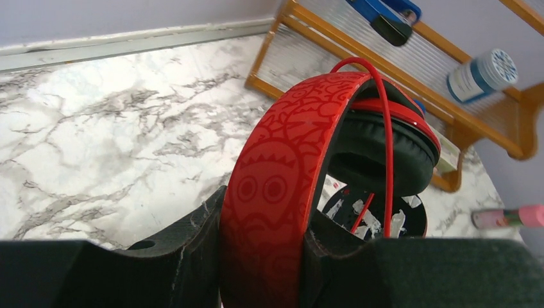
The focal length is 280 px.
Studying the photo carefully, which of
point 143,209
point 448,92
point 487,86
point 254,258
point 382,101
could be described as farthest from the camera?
point 448,92

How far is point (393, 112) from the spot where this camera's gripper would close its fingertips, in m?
0.091

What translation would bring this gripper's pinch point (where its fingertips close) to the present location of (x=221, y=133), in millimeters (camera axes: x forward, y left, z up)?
(305, 80, 58)

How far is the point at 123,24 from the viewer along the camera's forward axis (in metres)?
0.426

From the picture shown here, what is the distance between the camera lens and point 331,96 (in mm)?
113

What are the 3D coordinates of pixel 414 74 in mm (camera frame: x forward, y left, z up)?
(445, -225, 134)

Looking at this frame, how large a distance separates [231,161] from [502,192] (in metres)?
0.693

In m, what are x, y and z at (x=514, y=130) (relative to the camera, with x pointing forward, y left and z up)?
(0.510, -0.446, 0.050)

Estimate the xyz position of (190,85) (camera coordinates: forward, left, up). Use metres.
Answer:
(0.457, 0.139, 0.118)

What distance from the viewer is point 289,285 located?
0.298ft

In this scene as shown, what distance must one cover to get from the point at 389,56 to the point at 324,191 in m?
0.244

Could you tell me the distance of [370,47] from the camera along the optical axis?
1.401 ft

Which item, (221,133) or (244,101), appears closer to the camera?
(221,133)

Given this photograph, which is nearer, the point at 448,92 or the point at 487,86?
the point at 487,86

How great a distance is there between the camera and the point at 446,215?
598 millimetres

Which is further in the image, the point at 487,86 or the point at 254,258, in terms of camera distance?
the point at 487,86

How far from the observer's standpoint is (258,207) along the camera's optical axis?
0.316ft

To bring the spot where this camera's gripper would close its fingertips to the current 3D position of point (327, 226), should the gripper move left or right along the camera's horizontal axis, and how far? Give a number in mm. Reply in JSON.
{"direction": "right", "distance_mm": 25}

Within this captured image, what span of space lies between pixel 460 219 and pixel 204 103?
596mm

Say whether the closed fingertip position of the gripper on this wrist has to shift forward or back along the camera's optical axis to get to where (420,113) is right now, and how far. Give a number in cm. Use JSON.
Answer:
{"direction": "forward", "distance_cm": 3.3}

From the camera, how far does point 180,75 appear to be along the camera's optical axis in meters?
0.455

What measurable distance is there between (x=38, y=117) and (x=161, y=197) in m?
0.190

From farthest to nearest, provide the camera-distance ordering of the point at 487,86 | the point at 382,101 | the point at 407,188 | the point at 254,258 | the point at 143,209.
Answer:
the point at 487,86 → the point at 143,209 → the point at 407,188 → the point at 382,101 → the point at 254,258

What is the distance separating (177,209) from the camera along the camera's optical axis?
0.398 metres

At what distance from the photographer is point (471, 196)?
645mm

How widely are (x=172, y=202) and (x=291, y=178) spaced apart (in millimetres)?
344

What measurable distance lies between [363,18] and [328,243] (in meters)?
0.451
